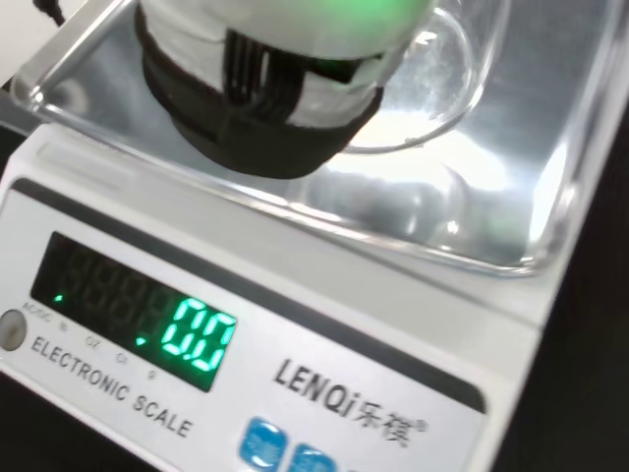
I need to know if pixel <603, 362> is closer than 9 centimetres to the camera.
No
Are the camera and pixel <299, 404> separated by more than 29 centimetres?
No
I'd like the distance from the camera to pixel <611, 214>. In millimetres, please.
The camera is 240 millimetres from pixel <611, 214>.
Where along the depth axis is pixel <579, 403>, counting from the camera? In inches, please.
Maybe 8.1 inches.
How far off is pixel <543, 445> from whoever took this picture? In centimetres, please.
The camera is 20.0 centimetres from pixel <543, 445>.
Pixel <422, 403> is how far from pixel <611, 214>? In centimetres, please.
Around 12.6 centimetres, point to point.
